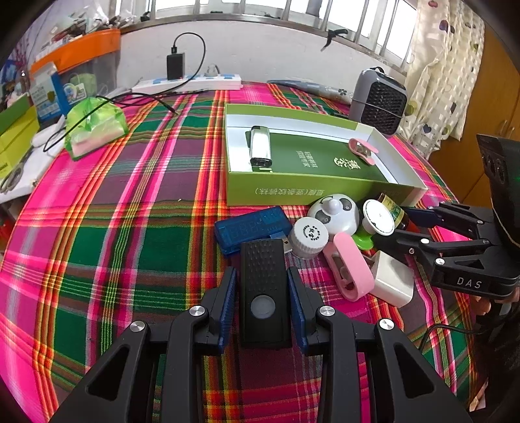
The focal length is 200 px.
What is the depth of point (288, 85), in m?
0.451
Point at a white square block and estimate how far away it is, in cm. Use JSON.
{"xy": [392, 281], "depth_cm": 11.8}
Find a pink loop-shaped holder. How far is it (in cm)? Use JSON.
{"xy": [353, 270], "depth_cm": 11.7}
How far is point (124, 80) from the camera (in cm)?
42.3
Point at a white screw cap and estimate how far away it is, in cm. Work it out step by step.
Location: (309, 238)
Edge pixels: (292, 226), (322, 249)
Apparent size = √((322 - 292)² + (249 - 226)²) = 38 px
Actual size ≈ 2.6 cm
Distance = focal length · actual size / apparent size = 200 · 2.6 / 38 = 13.7 cm
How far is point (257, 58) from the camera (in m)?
0.480
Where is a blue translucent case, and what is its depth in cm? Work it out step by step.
Location: (252, 228)
Edge pixels: (217, 241), (287, 217)
Apparent size = √((287 - 217)² + (241 - 217)²) = 74 px
Actual size ≈ 5.2 cm
Distance = focal length · actual size / apparent size = 200 · 5.2 / 74 = 14.1 cm
